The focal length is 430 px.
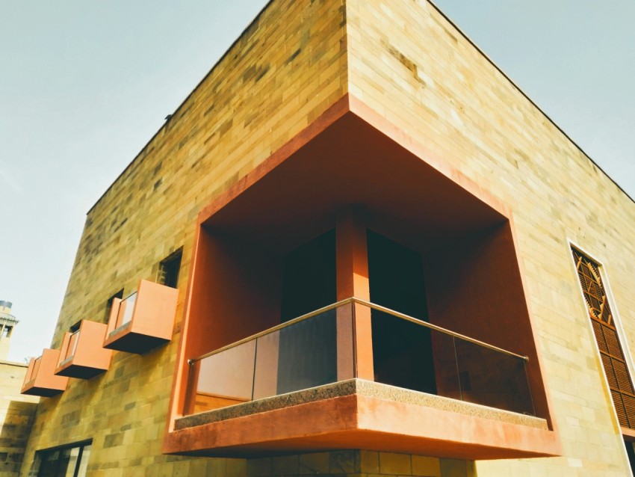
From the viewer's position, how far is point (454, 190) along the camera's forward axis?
675 centimetres

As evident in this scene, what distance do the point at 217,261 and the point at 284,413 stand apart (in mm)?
3789

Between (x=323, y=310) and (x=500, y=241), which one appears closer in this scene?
(x=323, y=310)

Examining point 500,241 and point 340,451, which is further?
point 500,241

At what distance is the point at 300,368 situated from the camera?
183 inches

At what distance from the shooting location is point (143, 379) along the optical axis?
26.1 ft

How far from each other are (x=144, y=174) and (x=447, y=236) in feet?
28.2

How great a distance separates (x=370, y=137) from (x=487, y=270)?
3.29 metres

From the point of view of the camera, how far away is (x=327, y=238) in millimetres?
8078

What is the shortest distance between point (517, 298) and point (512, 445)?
2.36 metres

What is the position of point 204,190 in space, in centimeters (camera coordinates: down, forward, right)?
(-96, 859, -226)

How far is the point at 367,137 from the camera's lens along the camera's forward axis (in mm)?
5746

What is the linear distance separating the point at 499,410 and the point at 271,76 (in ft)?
20.9

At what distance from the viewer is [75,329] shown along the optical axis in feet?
40.7

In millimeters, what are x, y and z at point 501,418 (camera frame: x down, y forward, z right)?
(2256, 5406, 2312)

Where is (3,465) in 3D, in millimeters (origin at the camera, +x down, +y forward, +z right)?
(6459, 12266, -8949)

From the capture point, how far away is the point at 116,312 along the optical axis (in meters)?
8.27

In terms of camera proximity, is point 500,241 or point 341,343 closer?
point 341,343

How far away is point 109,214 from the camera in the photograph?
13.7 m

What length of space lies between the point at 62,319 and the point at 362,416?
42.9 feet

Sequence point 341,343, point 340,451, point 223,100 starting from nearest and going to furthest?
point 341,343 < point 340,451 < point 223,100

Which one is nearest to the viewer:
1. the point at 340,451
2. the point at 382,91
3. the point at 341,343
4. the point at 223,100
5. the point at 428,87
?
the point at 341,343

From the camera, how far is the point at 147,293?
7527mm
